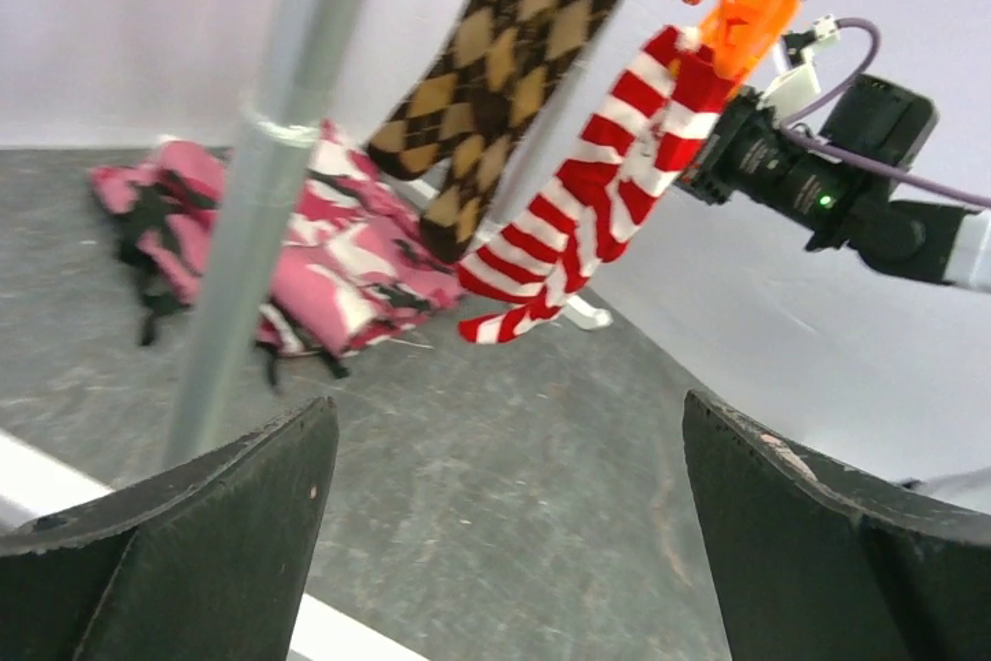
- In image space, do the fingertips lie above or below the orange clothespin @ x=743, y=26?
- below
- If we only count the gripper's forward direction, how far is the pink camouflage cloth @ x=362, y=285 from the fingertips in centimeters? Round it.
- 27 centimeters
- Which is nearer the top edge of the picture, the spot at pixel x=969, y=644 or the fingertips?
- the fingertips
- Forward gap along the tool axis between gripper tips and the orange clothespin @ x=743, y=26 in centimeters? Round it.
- 26 centimeters
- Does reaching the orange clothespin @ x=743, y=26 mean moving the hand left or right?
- right
